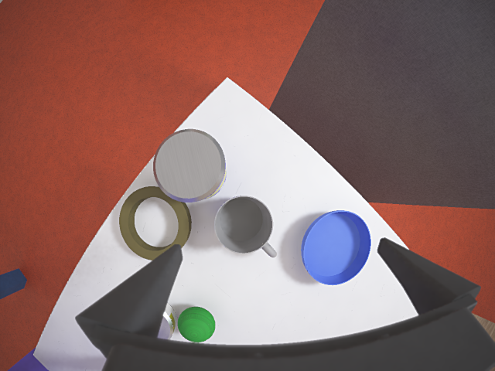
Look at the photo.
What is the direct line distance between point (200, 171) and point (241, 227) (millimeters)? 135
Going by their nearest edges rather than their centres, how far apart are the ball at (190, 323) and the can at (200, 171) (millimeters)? 159
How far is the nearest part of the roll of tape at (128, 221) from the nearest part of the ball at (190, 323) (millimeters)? 81
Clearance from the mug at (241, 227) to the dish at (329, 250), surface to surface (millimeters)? 39
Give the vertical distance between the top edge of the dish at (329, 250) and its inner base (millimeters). 24
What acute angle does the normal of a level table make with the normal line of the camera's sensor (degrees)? 5
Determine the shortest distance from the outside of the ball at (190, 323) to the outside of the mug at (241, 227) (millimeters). 109
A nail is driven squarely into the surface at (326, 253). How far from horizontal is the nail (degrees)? 90
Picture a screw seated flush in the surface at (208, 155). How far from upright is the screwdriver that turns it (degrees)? 0
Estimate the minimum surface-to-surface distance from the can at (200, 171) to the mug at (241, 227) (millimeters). 16
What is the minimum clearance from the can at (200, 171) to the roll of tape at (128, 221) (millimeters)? 8
